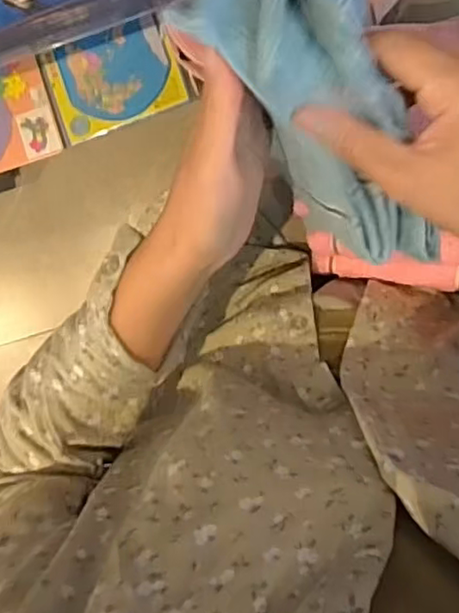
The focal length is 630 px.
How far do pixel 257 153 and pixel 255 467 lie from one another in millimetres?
172

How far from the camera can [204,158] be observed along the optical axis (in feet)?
0.943

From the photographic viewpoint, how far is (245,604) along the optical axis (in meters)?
0.272

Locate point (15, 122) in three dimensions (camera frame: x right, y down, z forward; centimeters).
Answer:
(-35.7, -30.6, 101.1)

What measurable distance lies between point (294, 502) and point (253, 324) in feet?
0.621

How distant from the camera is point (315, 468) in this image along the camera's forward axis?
13.19 inches

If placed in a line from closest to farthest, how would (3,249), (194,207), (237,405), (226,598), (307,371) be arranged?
1. (226,598)
2. (194,207)
3. (237,405)
4. (307,371)
5. (3,249)

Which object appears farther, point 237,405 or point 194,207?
point 237,405

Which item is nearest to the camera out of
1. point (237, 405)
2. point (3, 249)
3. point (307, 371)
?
point (237, 405)

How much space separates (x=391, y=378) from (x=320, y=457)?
124mm

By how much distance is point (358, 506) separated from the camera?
31.5cm

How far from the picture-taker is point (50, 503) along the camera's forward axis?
37.8cm

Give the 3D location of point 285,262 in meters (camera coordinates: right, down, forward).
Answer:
(0.048, -0.039, 0.539)

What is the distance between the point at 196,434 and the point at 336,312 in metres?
0.163

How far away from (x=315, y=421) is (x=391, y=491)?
0.069m

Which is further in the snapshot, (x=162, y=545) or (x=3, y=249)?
(x=3, y=249)

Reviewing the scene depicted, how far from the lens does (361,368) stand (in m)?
0.444

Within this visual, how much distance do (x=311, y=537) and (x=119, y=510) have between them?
112 millimetres

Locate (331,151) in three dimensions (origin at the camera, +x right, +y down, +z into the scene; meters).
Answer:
(0.048, -0.073, 0.292)

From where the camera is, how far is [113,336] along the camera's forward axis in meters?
0.355

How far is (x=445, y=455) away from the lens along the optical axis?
1.142 feet

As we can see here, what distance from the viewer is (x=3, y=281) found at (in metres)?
1.369

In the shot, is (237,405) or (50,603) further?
(237,405)
